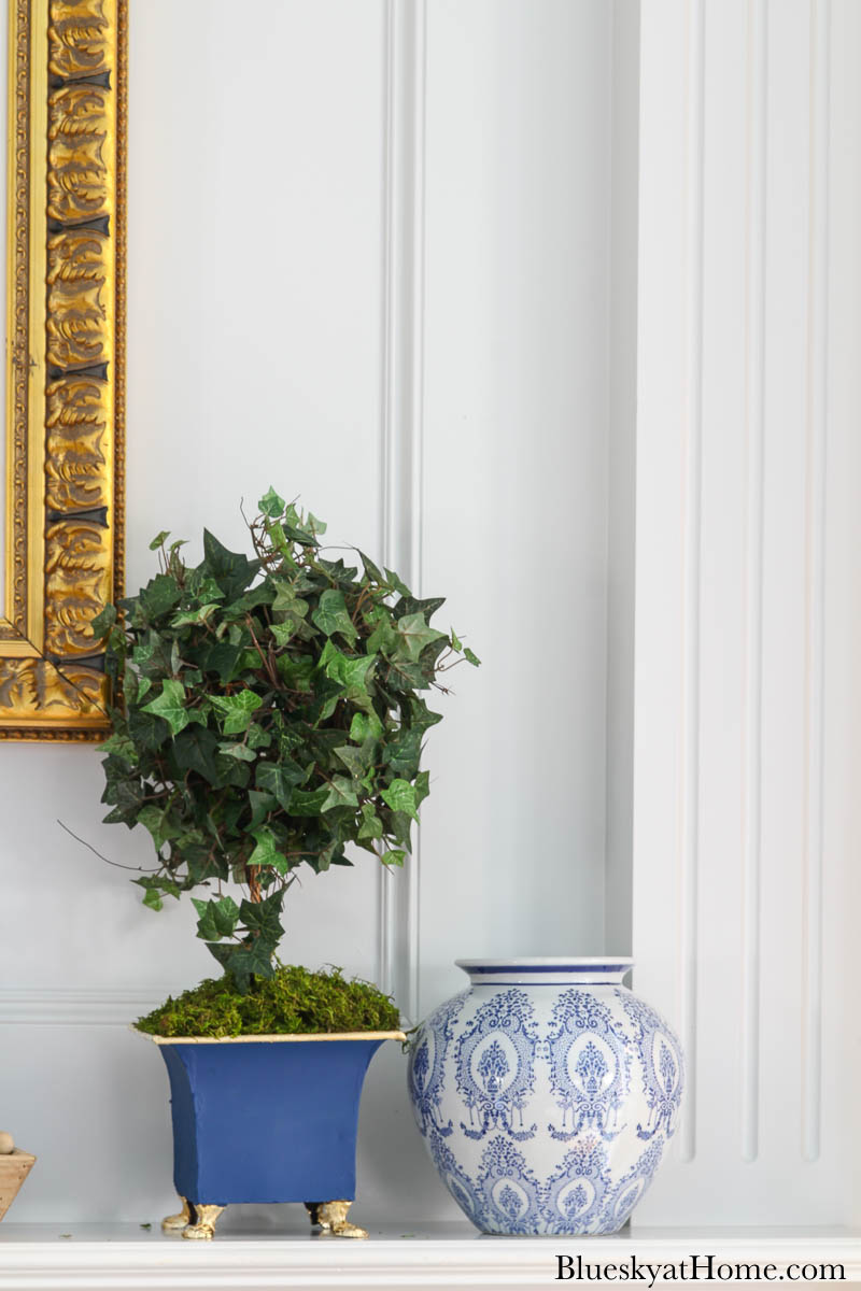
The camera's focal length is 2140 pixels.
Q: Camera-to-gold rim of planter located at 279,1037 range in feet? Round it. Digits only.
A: 5
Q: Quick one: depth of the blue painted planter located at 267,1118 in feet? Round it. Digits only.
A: 5
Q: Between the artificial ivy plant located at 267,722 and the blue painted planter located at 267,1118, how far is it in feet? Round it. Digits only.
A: 1
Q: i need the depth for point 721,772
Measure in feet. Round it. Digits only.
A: 6
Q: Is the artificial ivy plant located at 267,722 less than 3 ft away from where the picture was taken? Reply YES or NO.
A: NO
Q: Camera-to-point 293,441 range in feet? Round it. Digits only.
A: 6
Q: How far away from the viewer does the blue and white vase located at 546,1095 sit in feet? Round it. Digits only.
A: 5
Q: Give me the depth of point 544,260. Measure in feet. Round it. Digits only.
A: 6
